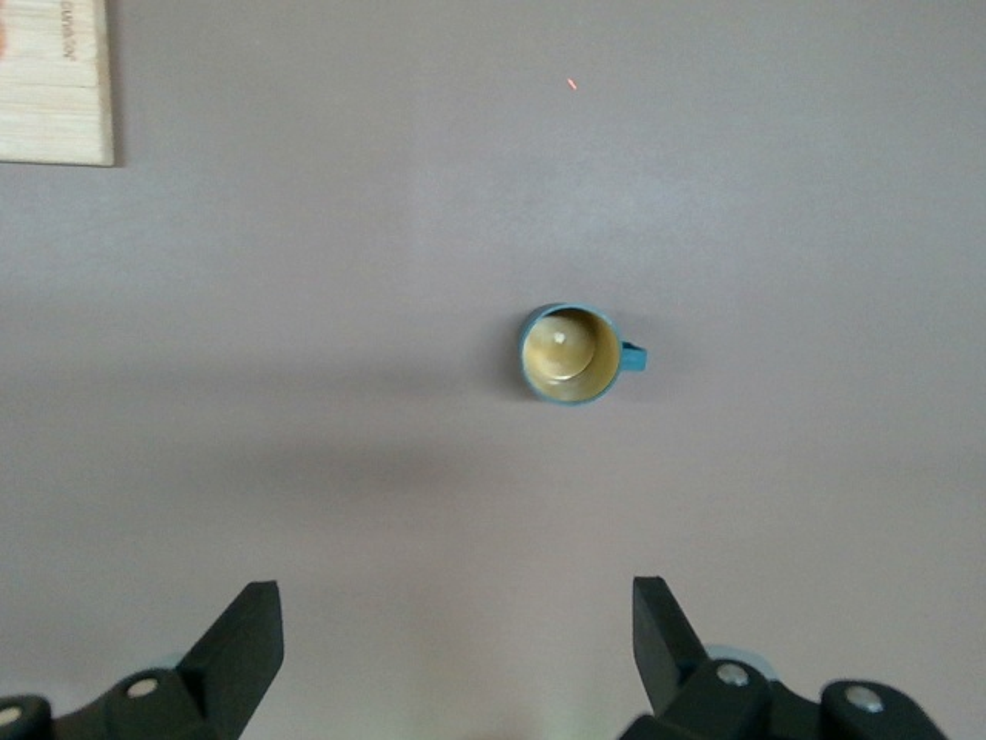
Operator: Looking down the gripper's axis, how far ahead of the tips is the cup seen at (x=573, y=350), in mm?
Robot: 405
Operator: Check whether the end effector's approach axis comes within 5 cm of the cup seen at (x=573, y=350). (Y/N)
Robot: N
